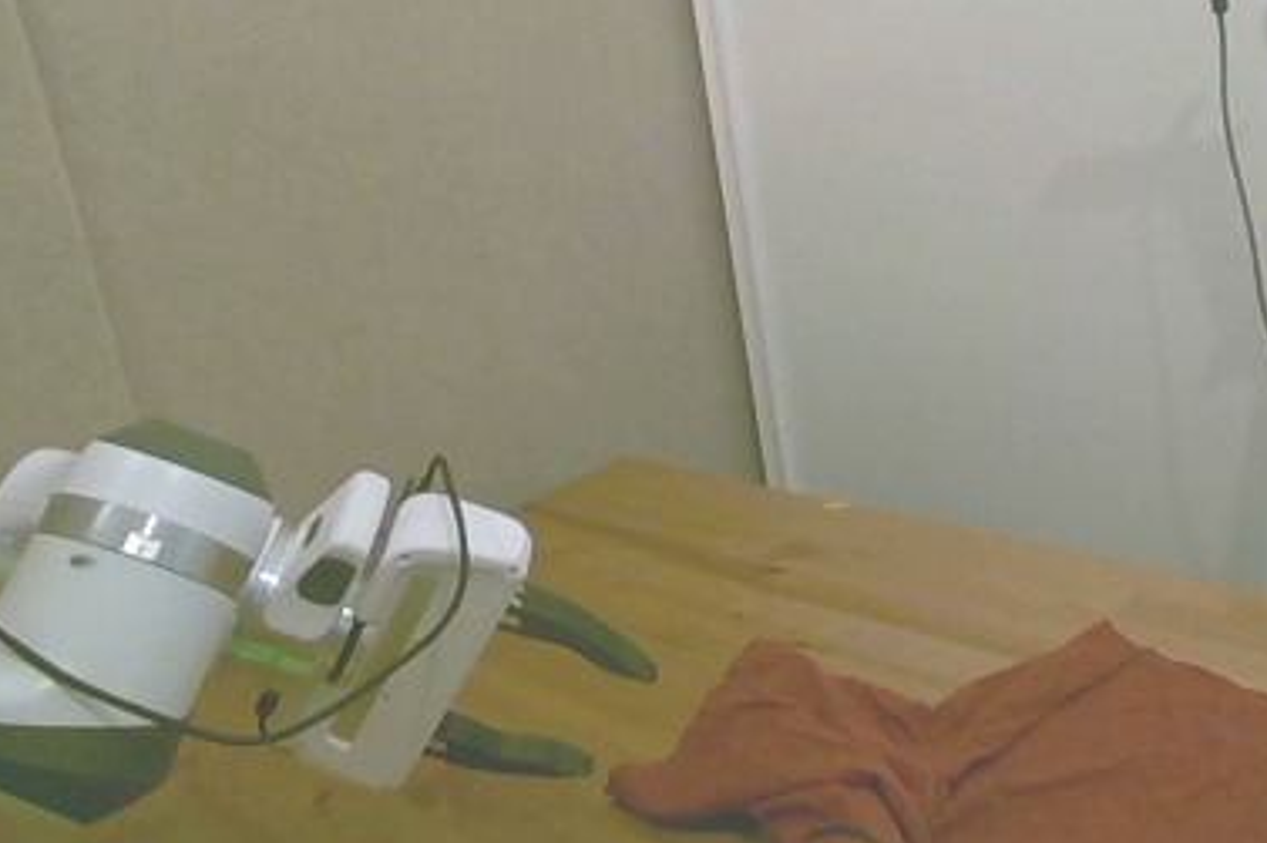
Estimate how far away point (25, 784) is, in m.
0.55
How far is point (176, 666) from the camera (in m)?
0.59
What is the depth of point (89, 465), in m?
0.60
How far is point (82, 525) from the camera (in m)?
0.59
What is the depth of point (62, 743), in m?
0.55
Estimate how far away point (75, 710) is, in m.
0.56
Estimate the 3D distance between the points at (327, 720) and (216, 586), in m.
0.18
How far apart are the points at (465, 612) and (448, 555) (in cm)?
4.4
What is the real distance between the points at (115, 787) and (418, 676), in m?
0.19
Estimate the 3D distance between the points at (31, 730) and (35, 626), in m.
0.04
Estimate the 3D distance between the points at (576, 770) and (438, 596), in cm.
16.1
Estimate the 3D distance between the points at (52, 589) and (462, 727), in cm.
26.8
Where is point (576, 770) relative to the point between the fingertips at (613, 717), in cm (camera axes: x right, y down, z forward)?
-2.3, 3.4, 0.5
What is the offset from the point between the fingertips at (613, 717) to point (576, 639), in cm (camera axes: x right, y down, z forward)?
-1.4, -5.8, -4.5
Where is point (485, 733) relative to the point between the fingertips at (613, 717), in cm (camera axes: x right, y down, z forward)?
-7.5, 0.8, -0.7
